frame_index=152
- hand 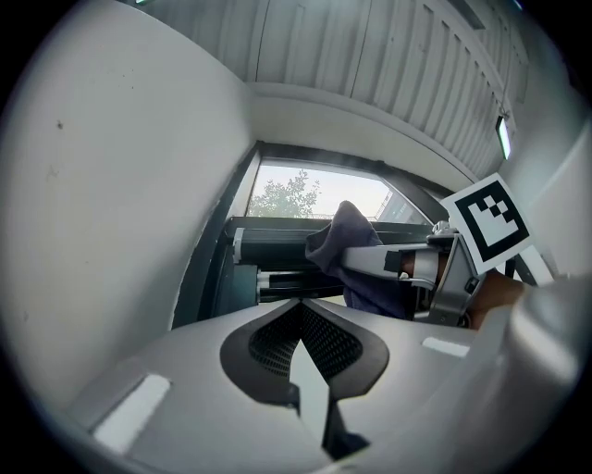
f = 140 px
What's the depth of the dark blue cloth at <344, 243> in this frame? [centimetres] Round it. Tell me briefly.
16 centimetres from the camera.

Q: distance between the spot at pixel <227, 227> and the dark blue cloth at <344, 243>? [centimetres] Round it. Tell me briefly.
They're about 19 centimetres apart.

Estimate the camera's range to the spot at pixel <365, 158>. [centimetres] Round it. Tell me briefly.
It's about 94 centimetres away.

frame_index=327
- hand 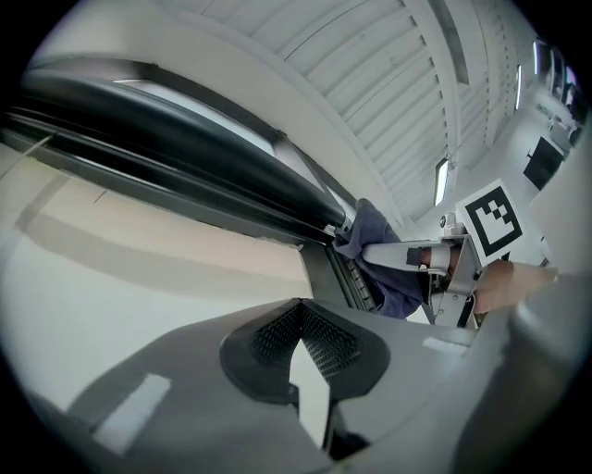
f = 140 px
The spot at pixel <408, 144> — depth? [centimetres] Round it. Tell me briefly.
That's 128 centimetres.

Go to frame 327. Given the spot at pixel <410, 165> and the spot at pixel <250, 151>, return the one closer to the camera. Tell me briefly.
The spot at pixel <250, 151> is nearer the lens.

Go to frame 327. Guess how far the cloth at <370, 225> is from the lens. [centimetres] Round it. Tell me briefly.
Somewhere near 16 centimetres.

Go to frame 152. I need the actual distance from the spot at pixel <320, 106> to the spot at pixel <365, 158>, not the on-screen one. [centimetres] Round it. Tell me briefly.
About 51 centimetres.

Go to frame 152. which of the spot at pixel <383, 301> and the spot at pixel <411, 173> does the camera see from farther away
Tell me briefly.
The farther one is the spot at pixel <411, 173>.

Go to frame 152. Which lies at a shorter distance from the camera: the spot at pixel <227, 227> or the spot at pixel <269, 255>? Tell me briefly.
Pretty sure it's the spot at pixel <269, 255>.

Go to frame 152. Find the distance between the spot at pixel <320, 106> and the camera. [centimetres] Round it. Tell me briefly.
It's about 67 centimetres away.

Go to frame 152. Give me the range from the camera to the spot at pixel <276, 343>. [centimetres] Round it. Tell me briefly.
That's 7 centimetres.

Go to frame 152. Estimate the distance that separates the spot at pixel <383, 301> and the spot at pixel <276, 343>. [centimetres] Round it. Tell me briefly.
Roughly 13 centimetres in a straight line.

